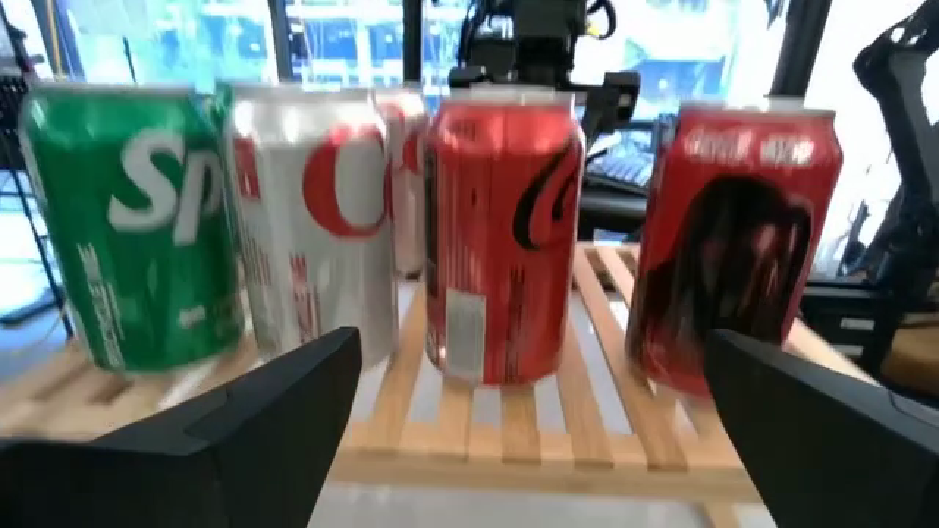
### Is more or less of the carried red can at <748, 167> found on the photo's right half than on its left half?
more

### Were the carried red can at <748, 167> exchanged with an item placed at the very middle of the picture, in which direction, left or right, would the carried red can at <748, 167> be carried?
left

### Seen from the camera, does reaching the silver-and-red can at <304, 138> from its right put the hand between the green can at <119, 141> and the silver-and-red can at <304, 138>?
no

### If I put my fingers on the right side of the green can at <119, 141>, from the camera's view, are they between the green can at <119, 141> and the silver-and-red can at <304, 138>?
yes

